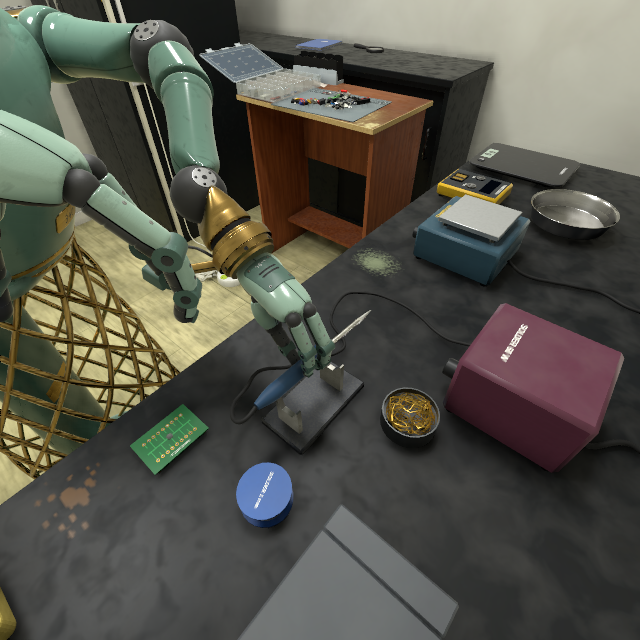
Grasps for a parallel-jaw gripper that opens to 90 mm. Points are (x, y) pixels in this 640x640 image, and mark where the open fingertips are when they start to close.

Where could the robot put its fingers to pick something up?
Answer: [[229, 513], [301, 482]]

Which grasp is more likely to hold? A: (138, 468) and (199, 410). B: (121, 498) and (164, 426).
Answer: A

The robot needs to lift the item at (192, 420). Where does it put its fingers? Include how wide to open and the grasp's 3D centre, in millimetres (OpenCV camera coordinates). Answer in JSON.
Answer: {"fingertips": [[137, 466], [203, 415]], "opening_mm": 84, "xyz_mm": [-168, 136, 423]}

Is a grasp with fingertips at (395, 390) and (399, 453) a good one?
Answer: Yes

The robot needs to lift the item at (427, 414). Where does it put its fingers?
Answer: [[377, 403], [436, 445]]

